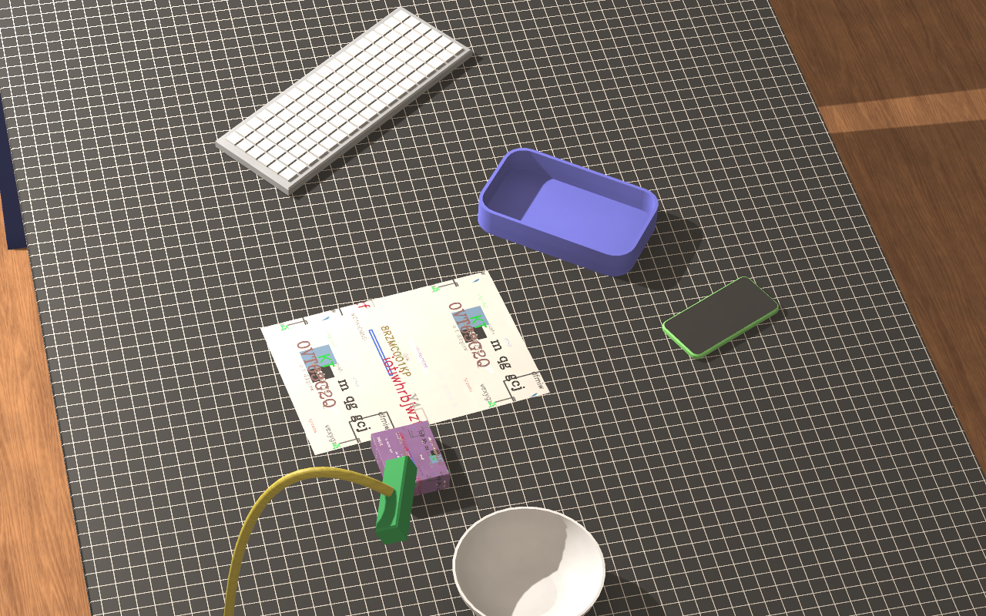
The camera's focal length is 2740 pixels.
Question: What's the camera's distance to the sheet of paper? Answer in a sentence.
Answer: In camera coordinates, the sheet of paper has a depth of 3.31 m.

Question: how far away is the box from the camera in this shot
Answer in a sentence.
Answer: From where the picture was taken, the box is about 3.19 m away.

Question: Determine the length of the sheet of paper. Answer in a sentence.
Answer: From one end to the other, the sheet of paper is roughly 0.29 m.

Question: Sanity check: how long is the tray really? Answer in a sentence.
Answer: In real life, the tray is about 0.22 m long.

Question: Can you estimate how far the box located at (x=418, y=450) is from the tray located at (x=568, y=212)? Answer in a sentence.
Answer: The tray located at (x=568, y=212) and the box located at (x=418, y=450) sit about 0.45 m from each other.

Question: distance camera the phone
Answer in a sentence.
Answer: The distance between the lens and the phone is 3.37 m.

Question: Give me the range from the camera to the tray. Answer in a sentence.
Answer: The camera's distance to the tray comes out to 3.49 m.

